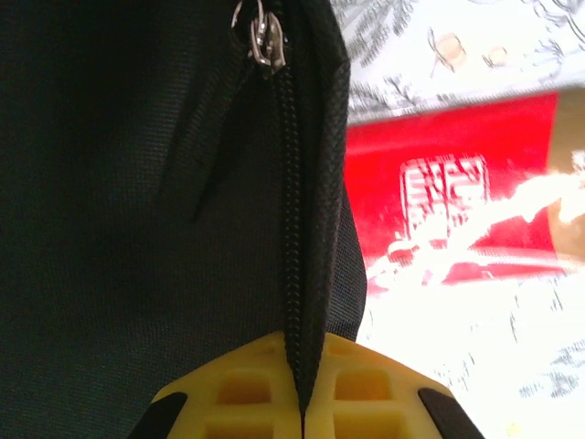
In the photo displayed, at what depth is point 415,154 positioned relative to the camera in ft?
0.500

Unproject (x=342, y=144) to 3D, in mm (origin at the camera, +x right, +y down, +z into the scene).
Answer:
(9, -15, 69)

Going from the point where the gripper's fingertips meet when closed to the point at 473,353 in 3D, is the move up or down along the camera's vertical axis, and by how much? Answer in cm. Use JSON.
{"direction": "down", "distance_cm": 3.2}

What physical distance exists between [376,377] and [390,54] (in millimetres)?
132

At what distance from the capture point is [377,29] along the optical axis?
0.490ft

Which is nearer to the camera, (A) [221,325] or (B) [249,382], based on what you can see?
(B) [249,382]

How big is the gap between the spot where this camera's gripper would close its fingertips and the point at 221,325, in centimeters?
6.0

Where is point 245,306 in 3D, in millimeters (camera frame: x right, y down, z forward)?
(-20, 35, 142)

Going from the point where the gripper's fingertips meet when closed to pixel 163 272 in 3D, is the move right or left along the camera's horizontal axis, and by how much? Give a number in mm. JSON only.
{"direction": "left", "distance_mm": 56}

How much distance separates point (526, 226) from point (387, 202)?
0.201 ft

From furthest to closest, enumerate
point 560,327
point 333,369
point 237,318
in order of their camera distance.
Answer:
point 560,327, point 237,318, point 333,369

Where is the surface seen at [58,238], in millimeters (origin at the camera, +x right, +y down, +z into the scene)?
(-98, 7, 146)

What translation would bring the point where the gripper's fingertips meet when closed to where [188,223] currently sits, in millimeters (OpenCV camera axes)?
(-44, -33, 48)

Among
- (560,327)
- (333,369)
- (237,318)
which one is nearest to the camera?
(333,369)

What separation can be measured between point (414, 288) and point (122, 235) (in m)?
0.134

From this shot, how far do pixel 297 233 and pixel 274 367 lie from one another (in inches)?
1.10

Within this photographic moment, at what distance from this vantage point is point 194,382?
2.65 inches

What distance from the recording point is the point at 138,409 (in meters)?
0.151

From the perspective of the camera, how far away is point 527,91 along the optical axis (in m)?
0.147

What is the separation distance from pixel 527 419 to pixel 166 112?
226 mm

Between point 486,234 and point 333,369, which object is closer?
point 333,369

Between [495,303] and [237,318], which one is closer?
[237,318]

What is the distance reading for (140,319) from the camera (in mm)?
148

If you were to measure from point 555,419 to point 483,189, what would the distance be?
12.8 cm

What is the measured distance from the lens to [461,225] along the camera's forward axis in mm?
159

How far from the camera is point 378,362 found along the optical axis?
0.073 metres

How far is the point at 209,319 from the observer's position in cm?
14.5
